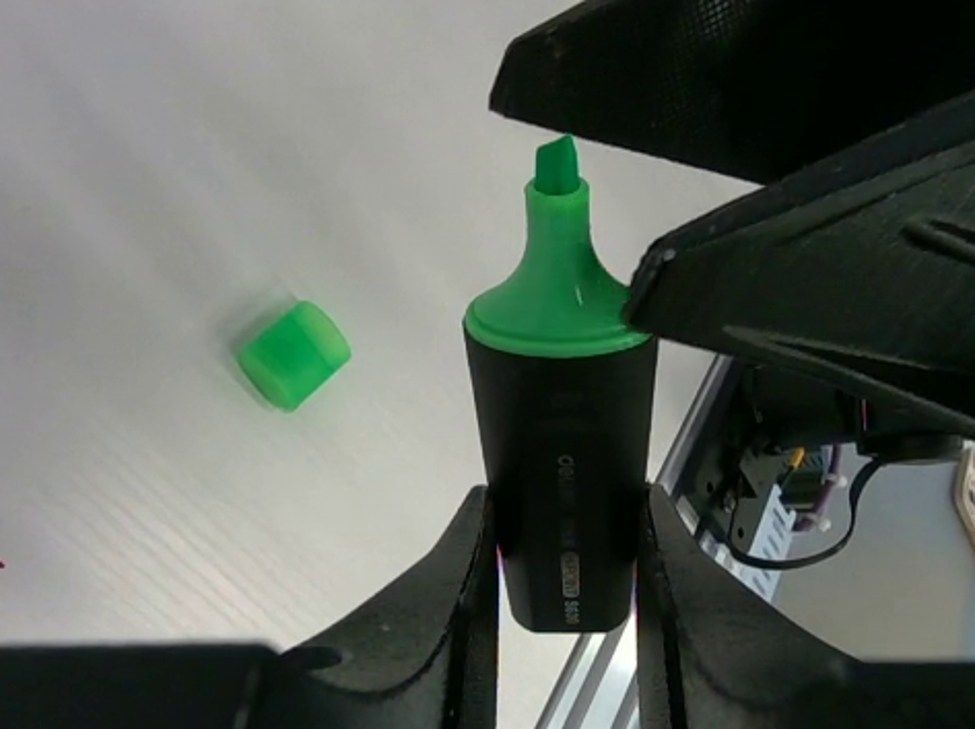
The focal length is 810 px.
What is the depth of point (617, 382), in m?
0.111
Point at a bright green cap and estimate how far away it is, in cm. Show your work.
Position in the image: (297, 353)
Opposite edges: (257, 389), (330, 322)
Span in pixels = sqrt((330 - 257)^2 + (389 - 322)^2) = 99 px
Actual span: about 3.4 cm
Depth = focal length * actual span / span in pixels = 810 * 3.4 / 99 = 27.8 cm
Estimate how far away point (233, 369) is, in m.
0.267
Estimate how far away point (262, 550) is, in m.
0.268
